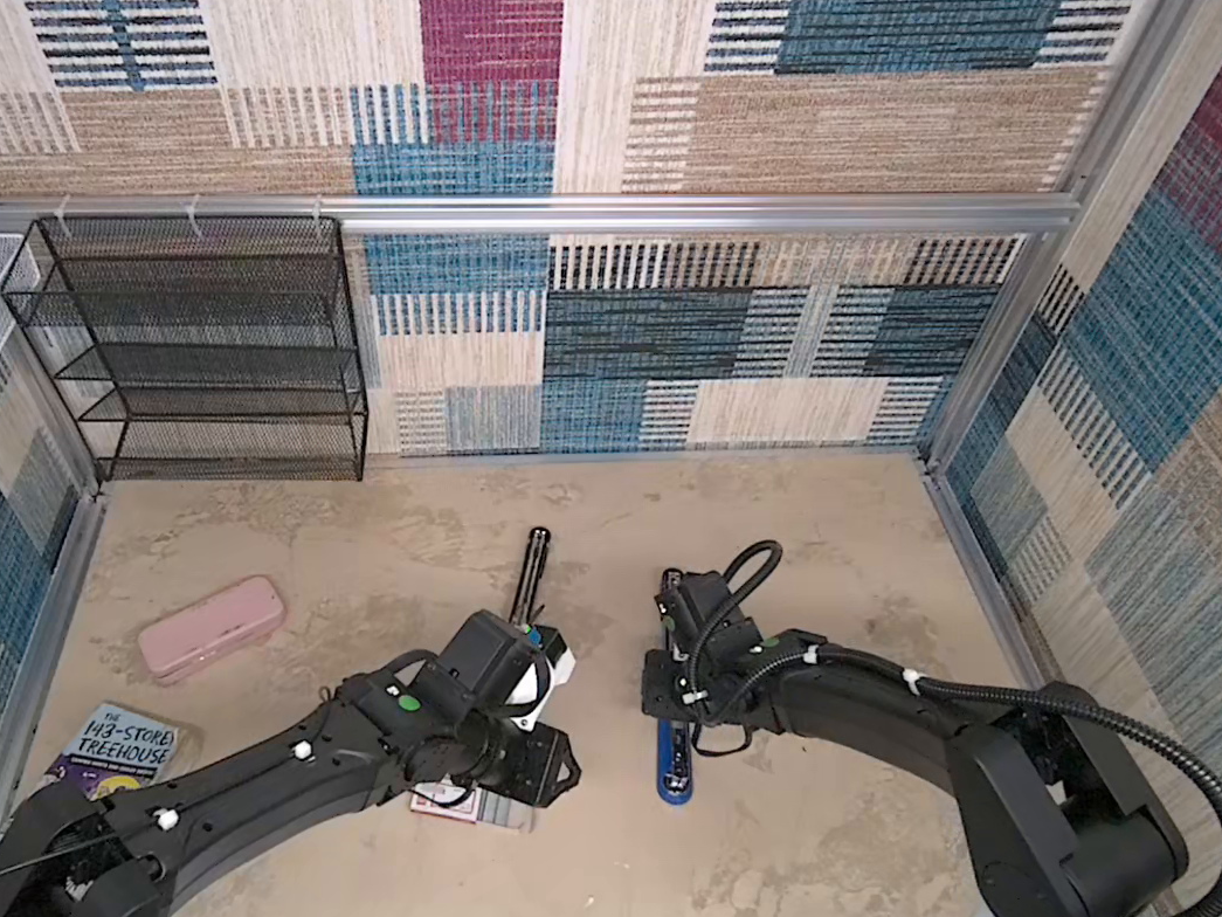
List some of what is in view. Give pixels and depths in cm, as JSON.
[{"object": "black stapler", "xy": [538, 540], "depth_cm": 111.9}, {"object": "pink pencil case", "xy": [173, 643], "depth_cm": 101.8}, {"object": "black mesh shelf rack", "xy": [181, 347], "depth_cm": 112.5}, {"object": "purple paperback book", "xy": [116, 749], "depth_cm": 93.5}]
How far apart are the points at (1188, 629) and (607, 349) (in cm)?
68.5
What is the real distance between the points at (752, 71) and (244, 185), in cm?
53.7
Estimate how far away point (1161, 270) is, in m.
0.87
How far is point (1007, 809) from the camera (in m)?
0.48
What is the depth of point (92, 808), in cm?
46.0
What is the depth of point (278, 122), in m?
0.91
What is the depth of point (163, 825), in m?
0.47
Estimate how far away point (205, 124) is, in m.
0.90
